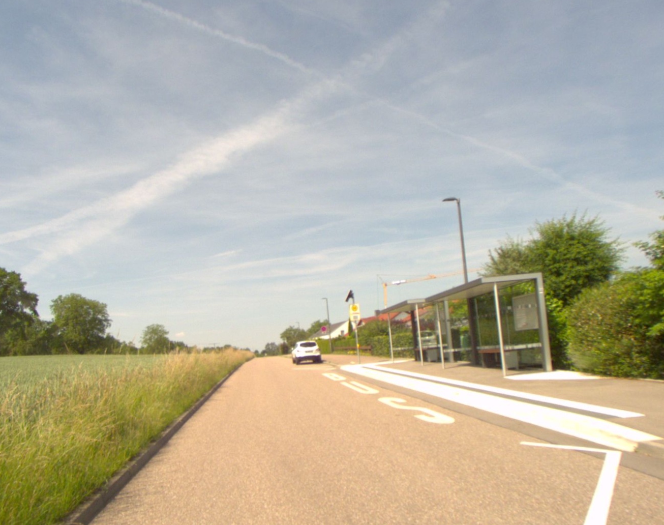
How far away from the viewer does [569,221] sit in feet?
49.5

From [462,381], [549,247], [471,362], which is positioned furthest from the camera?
[471,362]

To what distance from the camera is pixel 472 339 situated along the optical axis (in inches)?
668

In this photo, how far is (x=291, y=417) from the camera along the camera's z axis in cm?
980

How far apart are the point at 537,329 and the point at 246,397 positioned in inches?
334

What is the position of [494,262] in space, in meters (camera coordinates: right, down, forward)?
(4.94, 0.17, 15.95)

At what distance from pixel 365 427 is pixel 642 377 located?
597cm

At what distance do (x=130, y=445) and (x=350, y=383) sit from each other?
11765mm

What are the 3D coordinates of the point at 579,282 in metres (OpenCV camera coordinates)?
(6.78, 0.75, 14.53)

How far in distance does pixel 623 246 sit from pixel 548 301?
3022 mm

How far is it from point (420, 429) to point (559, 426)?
206 centimetres

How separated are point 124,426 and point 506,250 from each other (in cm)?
1356

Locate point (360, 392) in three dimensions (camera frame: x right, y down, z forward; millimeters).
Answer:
(790, 3975, 13933)

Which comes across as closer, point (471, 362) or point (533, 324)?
point (533, 324)

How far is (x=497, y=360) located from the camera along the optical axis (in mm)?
15468

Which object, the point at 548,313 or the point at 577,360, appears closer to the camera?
the point at 577,360

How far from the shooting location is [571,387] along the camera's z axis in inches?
415

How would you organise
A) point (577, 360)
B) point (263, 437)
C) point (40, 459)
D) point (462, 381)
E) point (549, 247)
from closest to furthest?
point (40, 459)
point (263, 437)
point (577, 360)
point (462, 381)
point (549, 247)

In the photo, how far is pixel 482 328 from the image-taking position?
1653 cm

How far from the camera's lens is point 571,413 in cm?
794

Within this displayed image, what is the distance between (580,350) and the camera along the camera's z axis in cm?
1196

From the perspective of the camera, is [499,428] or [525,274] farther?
[525,274]

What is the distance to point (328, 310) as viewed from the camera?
5085 centimetres
